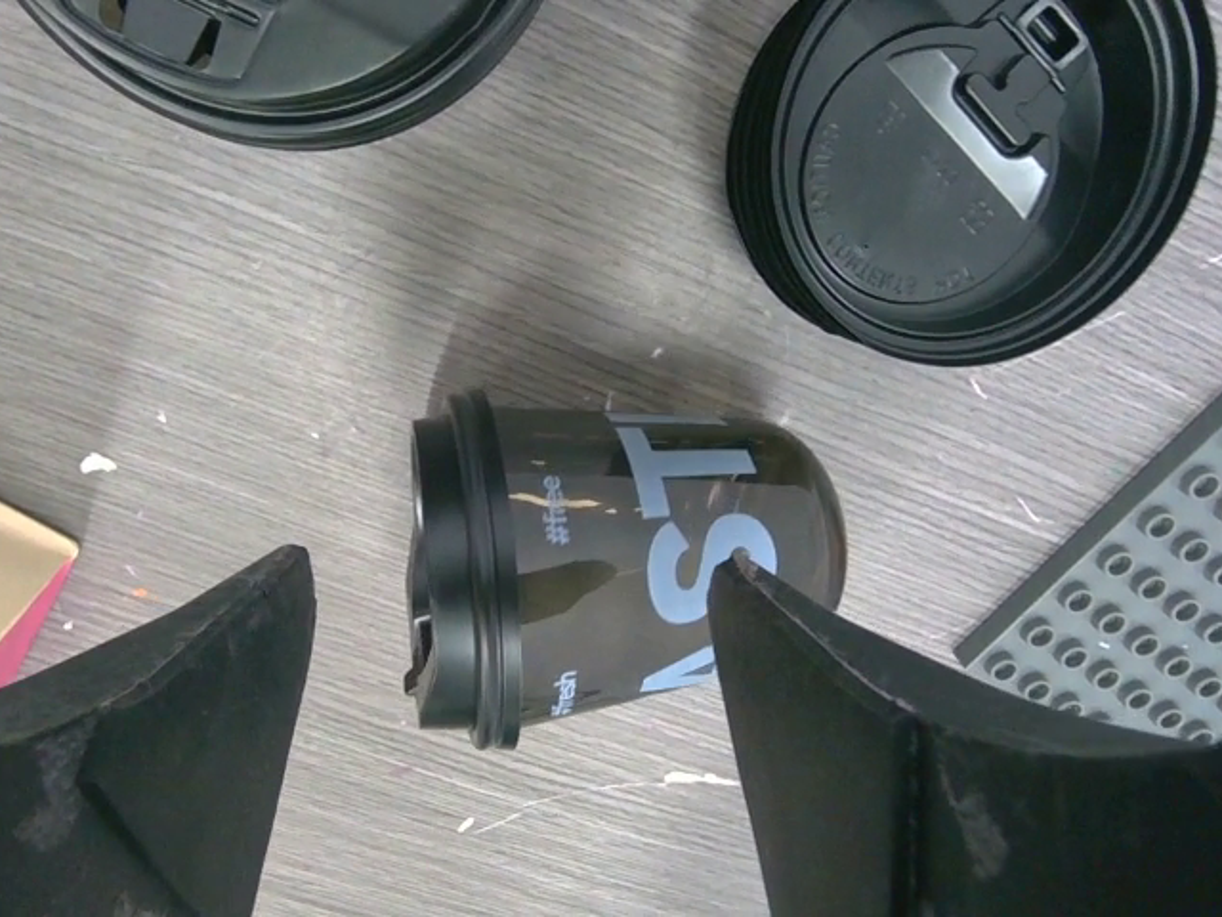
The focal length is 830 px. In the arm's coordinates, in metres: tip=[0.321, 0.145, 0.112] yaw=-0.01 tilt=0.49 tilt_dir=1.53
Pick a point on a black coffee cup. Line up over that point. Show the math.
Black coffee cup: at (585, 511)
Where the gripper would land: (509, 539)
Gap right in the picture ≈ 0.015 m
Gap up in the picture ≈ 0.001 m
Picture right, in the arm's axes = (cos(yaw), sin(yaw)) = (cos(-0.01), sin(-0.01)) = (1.000, -0.010)
Picture up, in the arm's axes = (-sin(yaw), cos(yaw)) = (0.010, 1.000)
Move = gap right × picture right + gap up × picture up = 0.015 × (1.000, -0.010) + 0.001 × (0.010, 1.000) = (0.015, 0.001) m
Goal = tip + move = (0.321, 0.145) + (0.015, 0.001) = (0.336, 0.146) m
Distance to move = √(0.015² + 0.001²) = 0.015 m
Lined up already (within 0.02 m)? 0.015 < 0.02, so yes
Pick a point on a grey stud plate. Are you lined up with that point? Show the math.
Grey stud plate: at (1163, 635)
Where the gripper would land: (509, 539)
Gap right in the picture ≈ 0.216 m
Gap up in the picture ≈ -0.080 m
Picture right, in the arm's axes = (cos(yaw), sin(yaw)) = (cos(-0.01), sin(-0.01)) = (1.000, -0.010)
Picture up, in the arm's axes = (-sin(yaw), cos(yaw)) = (0.010, 1.000)
Move = gap right × picture right + gap up × picture up = 0.216 × (1.000, -0.010) + (-0.080) × (0.010, 1.000) = (0.215, -0.082) m
Goal = tip + move = (0.321, 0.145) + (0.215, -0.082) = (0.536, 0.063) m
Distance to move = √(0.215² + (-0.082)²) = 0.230 m
Lined up (within 0.02 m)? 0.230 ≥ 0.02, so no
